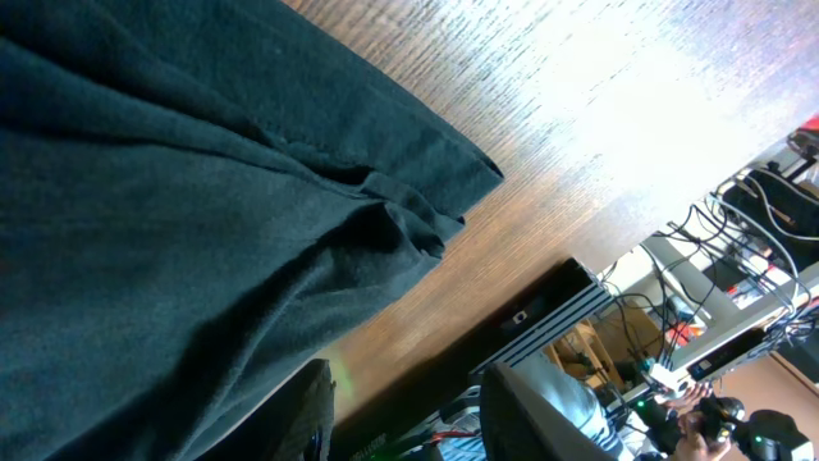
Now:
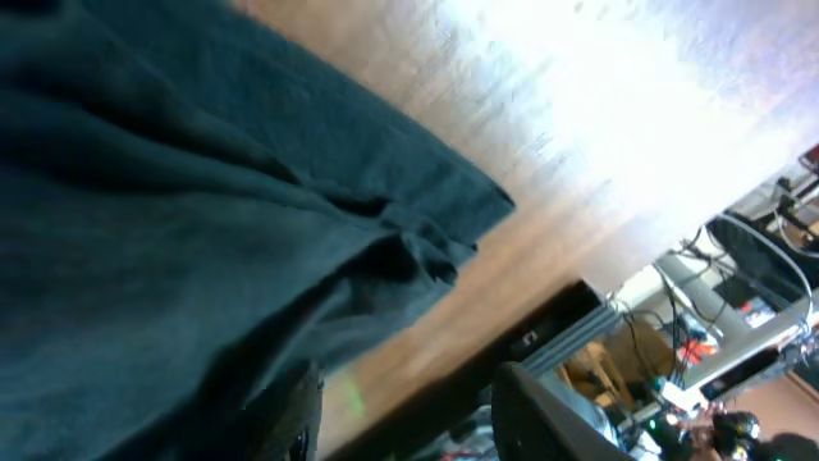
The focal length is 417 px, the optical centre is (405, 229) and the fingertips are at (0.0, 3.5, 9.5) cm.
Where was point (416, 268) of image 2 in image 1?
[401, 239]
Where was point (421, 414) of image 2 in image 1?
[411, 393]
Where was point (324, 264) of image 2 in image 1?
[304, 234]
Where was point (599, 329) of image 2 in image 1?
[589, 310]
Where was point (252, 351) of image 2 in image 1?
[232, 328]
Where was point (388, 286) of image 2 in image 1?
[372, 257]
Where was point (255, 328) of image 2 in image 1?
[234, 303]
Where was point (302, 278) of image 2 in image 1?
[281, 249]
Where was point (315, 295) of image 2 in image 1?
[296, 267]
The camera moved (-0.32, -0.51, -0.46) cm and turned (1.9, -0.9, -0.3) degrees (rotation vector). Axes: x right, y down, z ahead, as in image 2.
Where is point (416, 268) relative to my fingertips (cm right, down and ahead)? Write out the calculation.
Match in image 1: (401, 239)
Lens distortion: small
Corrected for the turn = (401, 239) rotated by (-1.9, 0.9, 0.3) degrees = (407, 253)
Disparity in y = 253 - 268 = -15 px
Pixels from centre = 253 - 229 = 24 px
Depth = (focal length × move down - pixels from centre × move ahead) / disparity = (417 × (-0.51) - 24 × (-0.46)) / (-15) = (-212.67 - (-11.04)) / (-15) = -201.63 / (-15) = 13.4 cm
Right of the camera = (x - centre x) × depth / focal length = (416 - 405) × 13.4 / 417 = 0.4 cm
Down from the camera = (y - centre y) × depth / focal length = (268 - 229) × 13.4 / 417 = 1.3 cm
From the fingertips = (right, down, depth) - fingertips = (0.4, 1.3, 13.4) - (0.0, 3.5, 9.5) = (0.4, -2.2, 3.9) cm
Between the fingers? no
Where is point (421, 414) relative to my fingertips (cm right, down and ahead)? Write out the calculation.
Match in image 1: (411, 393)
Lens distortion: small
Corrected for the turn = (411, 393) rotated by (-1.9, 0.9, 0.3) degrees = (417, 409)
Disparity in y = 409 - 414 = -5 px, too small to triangulate
Depth by eye ≈ 29.9 cm
Right of the camera = (x - centre x) × depth / focal length = (421 - 405) × 29.9 / 417 = 1.1 cm
Down from the camera = (y - centre y) × depth / focal length = (414 - 229) × 29.9 / 417 = 13.3 cm
From the fingertips = (right, down, depth) - fingertips = (1.1, 13.3, 29.9) - (0.0, 3.5, 9.5) = (1.1, 9.8, 20.4) cm
Between the fingers? no
